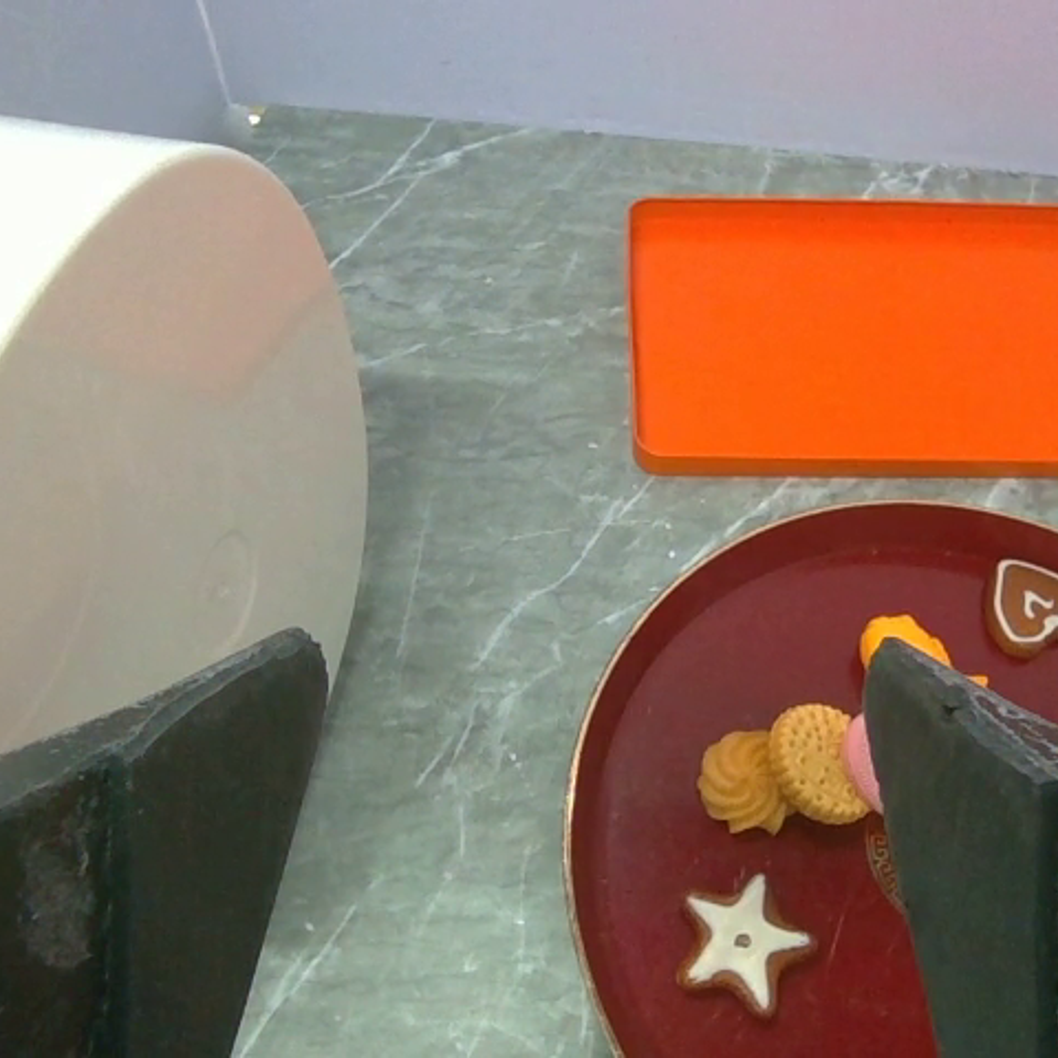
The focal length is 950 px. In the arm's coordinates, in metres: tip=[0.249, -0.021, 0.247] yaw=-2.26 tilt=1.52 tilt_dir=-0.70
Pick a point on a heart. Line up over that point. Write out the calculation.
Heart: pixel (1039, 611)
Where the gripper would land: (579, 953)
Error right in the image ≈ 0.197 m
Error up in the image ≈ 0.145 m
Image right, in the arm's axes = (cos(yaw), sin(yaw)) = (cos(-2.26), sin(-2.26)) = (-0.636, -0.772)
Image up, in the arm's axes = (-sin(yaw), cos(yaw)) = (0.772, -0.636)
Move = error right * image right + error up * image up = 0.197 * (-0.636, -0.772) + 0.145 * (0.772, -0.636) = (-0.013, -0.244) m
New position = tip + move = (0.249, -0.021) + (-0.013, -0.244) = (0.236, -0.265) m
Distance to move = sqrt((-0.013)^2 + (-0.244)^2) = 0.244 m
Lined up before moving (within 0.02 m)? 0.244 >= 0.02, so no
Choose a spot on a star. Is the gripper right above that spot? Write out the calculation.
Star: pixel (752, 942)
Where the gripper would land: (579, 953)
Error right in the image ≈ 0.060 m
Error up in the image ≈ 0.007 m
Image right, in the arm's axes = (cos(yaw), sin(yaw)) = (cos(-2.26), sin(-2.26)) = (-0.636, -0.772)
Image up, in the arm's axes = (-sin(yaw), cos(yaw)) = (0.772, -0.636)
Move = error right * image right + error up * image up = 0.060 * (-0.636, -0.772) + 0.007 * (0.772, -0.636) = (-0.033, -0.051) m
New position = tip + move = (0.249, -0.021) + (-0.033, -0.051) = (0.216, -0.072) m
Distance to move = sqrt((-0.033)^2 + (-0.051)^2) = 0.061 m
Lined up (within 0.02 m)? 0.061 >= 0.02, so no
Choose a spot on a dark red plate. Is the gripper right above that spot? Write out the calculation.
Dark red plate: pixel (739, 649)
Where the gripper would land: (579, 953)
Error right in the image ≈ 0.065 m
Error up in the image ≈ 0.130 m
Image right, in the arm's axes = (cos(yaw), sin(yaw)) = (cos(-2.26), sin(-2.26)) = (-0.636, -0.772)
Image up, in the arm's axes = (-sin(yaw), cos(yaw)) = (0.772, -0.636)
Move = error right * image right + error up * image up = 0.065 * (-0.636, -0.772) + 0.130 * (0.772, -0.636) = (0.059, -0.133) m
New position = tip + move = (0.249, -0.021) + (0.059, -0.133) = (0.308, -0.154) m
Distance to move = sqrt(0.059^2 + (-0.133)^2) = 0.145 m
Lined up (within 0.02 m)? 0.145 >= 0.02, so no
